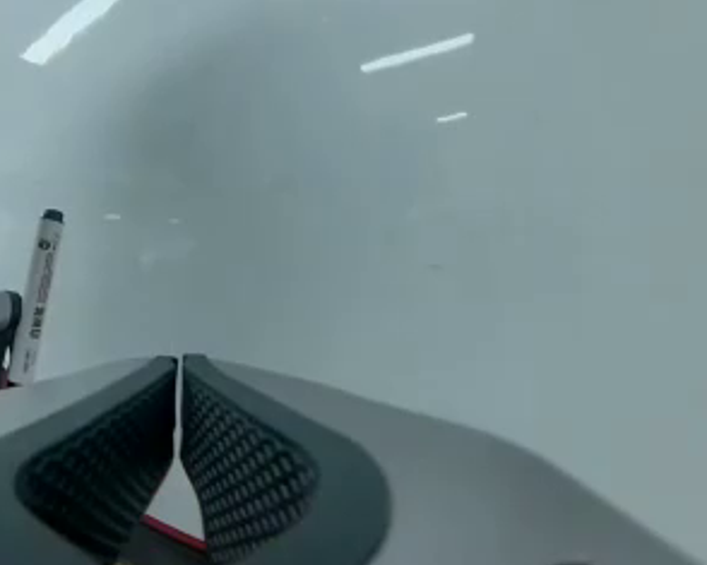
Depth reading at the surface at x=333, y=123?
Answer: about 8.6 in
Depth reading at the surface at x=371, y=234?
Answer: about 8.9 in
Depth reading at the surface at x=107, y=174?
Answer: about 10.5 in
Depth reading at the surface at x=68, y=287?
Answer: about 11.9 in
Depth reading at the surface at x=436, y=376?
Answer: about 9.1 in
Depth reading at the surface at x=244, y=145?
Answer: about 9.1 in
The surface at x=188, y=313 is how far from the camera?
Answer: about 10.4 in
Tell me how far it is between the surface at x=68, y=287 and the surface at x=107, y=174.
Answer: about 5.4 in
